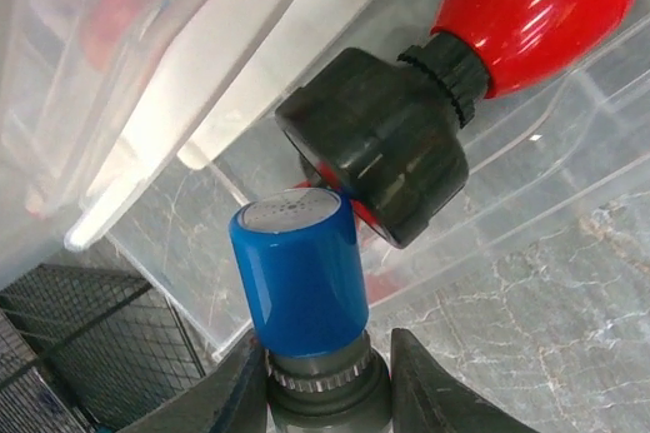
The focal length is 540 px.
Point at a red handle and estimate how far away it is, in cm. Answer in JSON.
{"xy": [531, 15], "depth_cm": 11.8}
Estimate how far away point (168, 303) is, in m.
0.352
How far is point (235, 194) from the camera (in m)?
0.257
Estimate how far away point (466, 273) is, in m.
0.213
